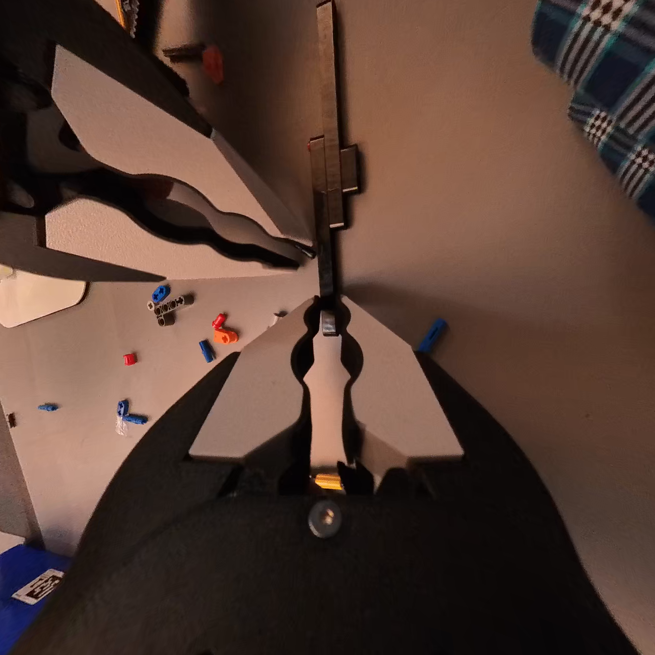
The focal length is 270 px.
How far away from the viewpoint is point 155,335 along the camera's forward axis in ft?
0.694

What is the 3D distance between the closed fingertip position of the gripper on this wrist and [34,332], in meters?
0.314

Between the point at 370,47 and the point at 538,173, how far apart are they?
0.098 metres

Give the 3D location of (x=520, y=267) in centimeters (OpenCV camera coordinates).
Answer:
(8.6, -2.7, 12.2)

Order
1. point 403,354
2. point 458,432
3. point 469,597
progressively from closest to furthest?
1. point 469,597
2. point 458,432
3. point 403,354

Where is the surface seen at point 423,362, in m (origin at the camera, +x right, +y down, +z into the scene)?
(0.031, 0.012, 0.090)

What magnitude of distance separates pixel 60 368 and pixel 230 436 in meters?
0.306

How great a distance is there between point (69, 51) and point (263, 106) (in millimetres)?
98

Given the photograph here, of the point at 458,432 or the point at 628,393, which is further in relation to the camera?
the point at 628,393

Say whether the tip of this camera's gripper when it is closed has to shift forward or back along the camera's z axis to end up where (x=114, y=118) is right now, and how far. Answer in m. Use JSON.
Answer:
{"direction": "back", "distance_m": 0.064}

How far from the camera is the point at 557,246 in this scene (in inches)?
4.59

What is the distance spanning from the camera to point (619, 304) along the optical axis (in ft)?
0.367

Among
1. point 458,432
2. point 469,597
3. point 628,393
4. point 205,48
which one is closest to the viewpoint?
point 469,597

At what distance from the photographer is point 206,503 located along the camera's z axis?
0.055 meters

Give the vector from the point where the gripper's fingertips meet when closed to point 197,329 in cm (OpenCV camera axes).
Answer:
(-9.2, 1.7, 4.4)

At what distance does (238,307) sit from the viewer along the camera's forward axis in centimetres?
18.0

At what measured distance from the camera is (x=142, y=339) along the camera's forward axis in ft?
0.715

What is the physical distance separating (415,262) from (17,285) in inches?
14.29

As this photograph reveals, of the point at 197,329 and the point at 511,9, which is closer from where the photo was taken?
the point at 511,9

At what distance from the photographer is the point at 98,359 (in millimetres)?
241

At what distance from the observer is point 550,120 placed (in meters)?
0.111

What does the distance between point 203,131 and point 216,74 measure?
0.333ft

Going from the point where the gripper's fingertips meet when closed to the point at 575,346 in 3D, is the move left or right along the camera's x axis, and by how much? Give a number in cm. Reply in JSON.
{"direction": "right", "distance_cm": 10.7}

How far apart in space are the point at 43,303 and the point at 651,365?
16.50 inches

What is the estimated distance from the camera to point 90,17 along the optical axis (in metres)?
0.074

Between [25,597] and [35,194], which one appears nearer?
[35,194]

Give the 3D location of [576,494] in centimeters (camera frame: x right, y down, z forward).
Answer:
(11.5, 7.7, 12.7)
